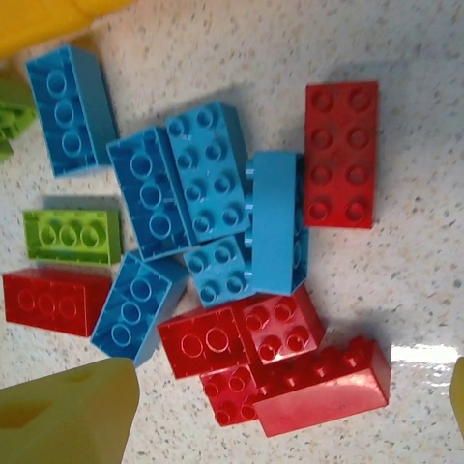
**Question:** After rotating the image 360 degrees, does the lime green lego at [61, 236] appear to the left of the blue brick at [147, 290]?
**Answer:** Yes

**Question:** If someone accidentally deleted half the image and the blue brick at [147, 290] vanished, which half went, right or left?
**Answer:** Left

**Question:** Relative to the blue lego at [66, 77], does the gripper go toward or away from it when sliding slightly right in the camera's view?
**Answer:** Away from

